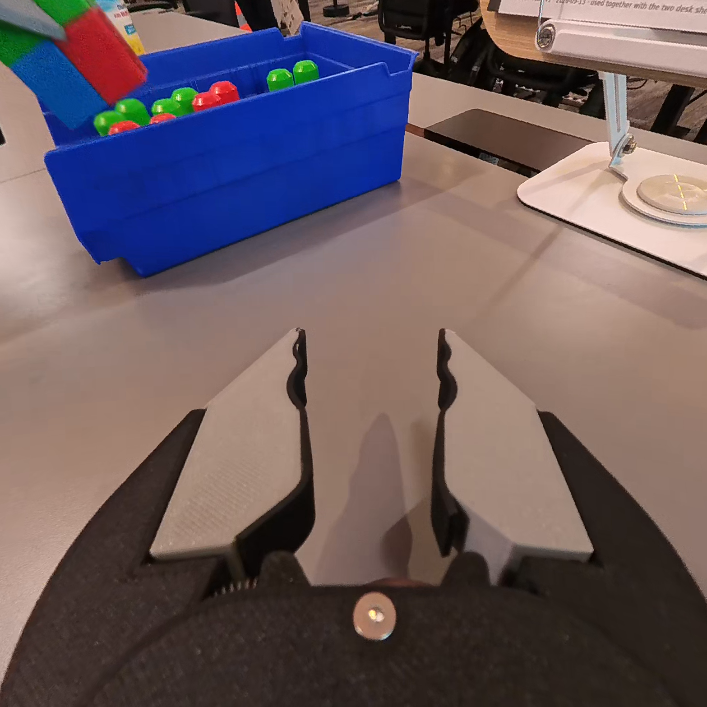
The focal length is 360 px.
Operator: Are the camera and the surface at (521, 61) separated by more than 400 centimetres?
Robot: Nope.
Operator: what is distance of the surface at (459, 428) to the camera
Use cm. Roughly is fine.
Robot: 8
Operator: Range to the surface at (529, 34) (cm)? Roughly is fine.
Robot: 25
